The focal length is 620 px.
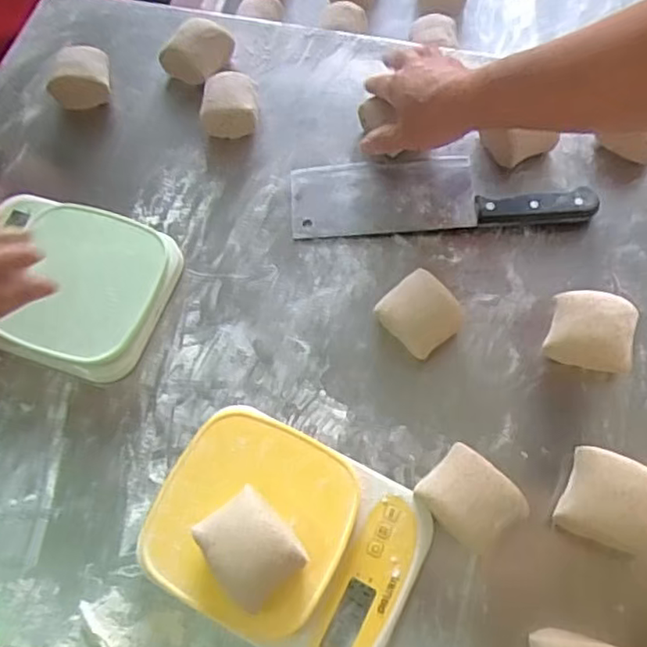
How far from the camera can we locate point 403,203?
1.963 ft

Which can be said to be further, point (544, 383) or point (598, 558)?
point (544, 383)

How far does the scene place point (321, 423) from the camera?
520 millimetres

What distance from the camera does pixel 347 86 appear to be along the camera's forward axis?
667 millimetres

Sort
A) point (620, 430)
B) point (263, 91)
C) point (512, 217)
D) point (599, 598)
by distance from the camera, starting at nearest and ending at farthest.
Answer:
point (599, 598)
point (620, 430)
point (512, 217)
point (263, 91)

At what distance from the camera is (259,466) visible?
0.480 metres

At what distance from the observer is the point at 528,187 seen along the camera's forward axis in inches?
23.70

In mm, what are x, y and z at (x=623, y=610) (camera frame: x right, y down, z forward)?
(219, 210, 453)

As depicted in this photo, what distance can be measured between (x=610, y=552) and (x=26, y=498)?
46.0 centimetres

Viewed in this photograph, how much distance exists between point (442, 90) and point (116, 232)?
0.313 m

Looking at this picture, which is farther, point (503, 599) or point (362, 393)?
point (362, 393)

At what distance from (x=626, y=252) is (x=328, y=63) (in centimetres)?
36.9

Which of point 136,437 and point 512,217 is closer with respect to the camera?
point 136,437

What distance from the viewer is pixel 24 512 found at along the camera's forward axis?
0.500 meters

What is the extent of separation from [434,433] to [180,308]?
0.251 m

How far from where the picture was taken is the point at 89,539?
49.3 centimetres

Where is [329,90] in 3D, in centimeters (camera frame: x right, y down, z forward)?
(0.6, -25.2, 67.2)

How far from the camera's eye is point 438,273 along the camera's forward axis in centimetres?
57.3

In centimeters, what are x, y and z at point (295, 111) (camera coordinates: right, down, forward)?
(-2.9, -22.5, 65.8)

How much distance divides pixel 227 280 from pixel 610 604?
40.9 cm

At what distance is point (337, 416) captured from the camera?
0.522 m

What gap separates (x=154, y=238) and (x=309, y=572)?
0.322 m

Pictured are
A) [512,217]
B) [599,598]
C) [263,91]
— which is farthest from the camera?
[263,91]
